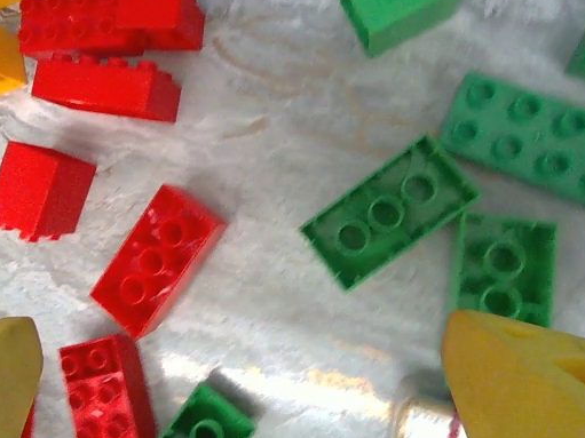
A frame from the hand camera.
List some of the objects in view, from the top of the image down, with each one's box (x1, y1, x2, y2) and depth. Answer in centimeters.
red toy brick: [31, 55, 181, 122], 19.8 cm
green toy brick: [301, 135, 480, 289], 17.5 cm
red toy brick: [90, 185, 226, 339], 20.2 cm
green toy brick: [450, 213, 556, 327], 16.5 cm

